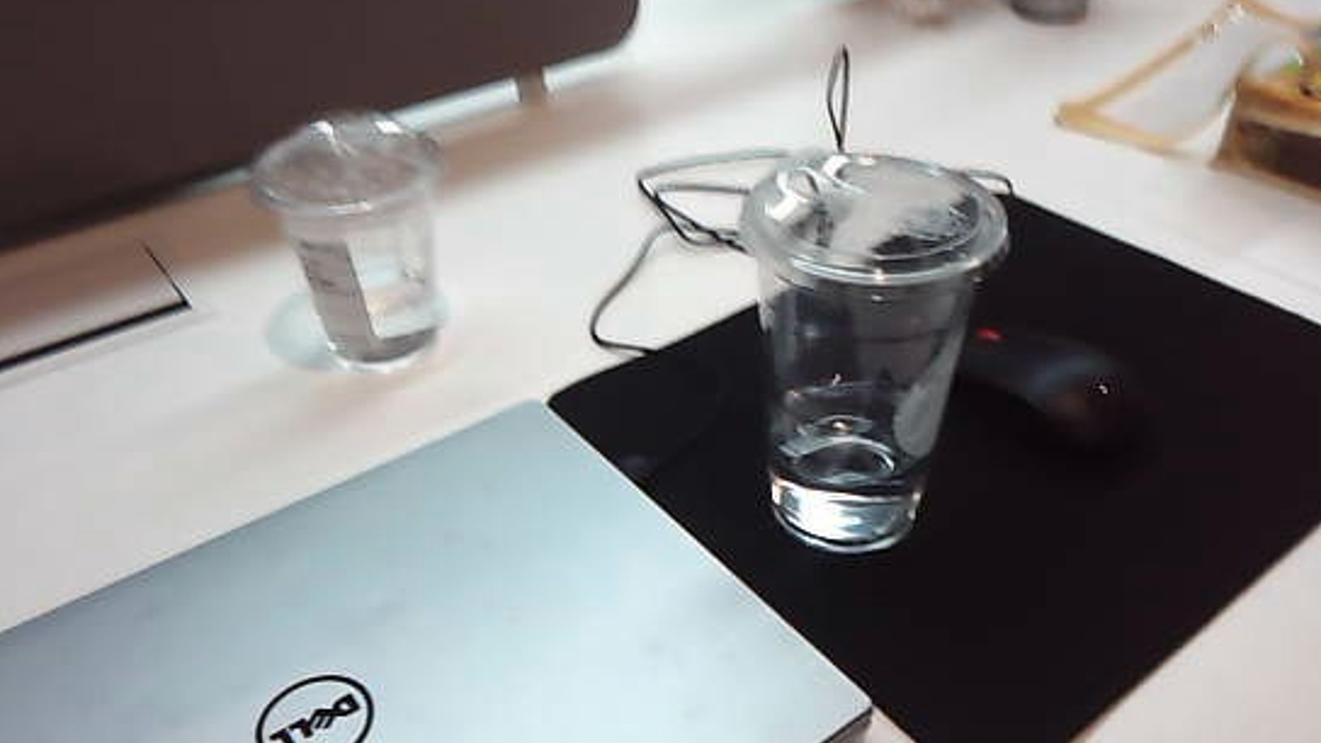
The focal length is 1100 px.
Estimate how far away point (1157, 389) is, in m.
0.550
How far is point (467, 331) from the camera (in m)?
0.617
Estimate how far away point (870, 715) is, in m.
0.390
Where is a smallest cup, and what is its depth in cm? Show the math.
Pixel: (346, 180)
Edges: (321, 119), (431, 343)
Apparent size = sqrt((431 - 321)^2 + (343 - 119)^2) = 250 px
Actual size ≈ 12.9 cm
Depth = focal length * actual size / apparent size = 1100 * 12.9 / 250 = 56.8 cm
